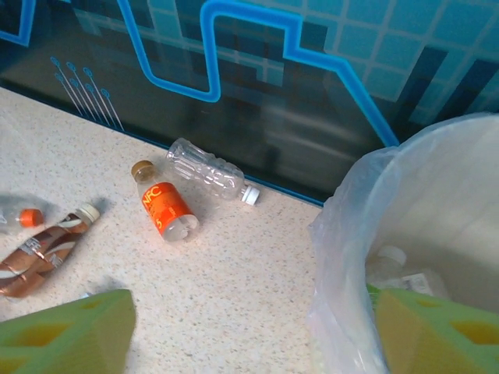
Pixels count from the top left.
The white-capped bottle seen at (390, 261), relative to the gripper: left side or right side?
Answer: From what I can see, right.
How far away is the orange-label bottle seen at (165, 210) from the hand's fingertips? Roughly is fine.
Answer: About 0.38 m from the orange-label bottle seen at (165, 210).
What lateral correction lines the TCP up with the large round cream-white bin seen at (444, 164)? Roughly is fine.
Answer: That's 0.15 m to the right.
How far ahead along the tool axis is the large round cream-white bin from the TCP? Roughly is fine.
Answer: I'd say 0.16 m.
What's the remaining forward stroke to the white-capped bottle seen at (390, 261)? Roughly is fine.
Answer: 0.25 m in the pointing direction.
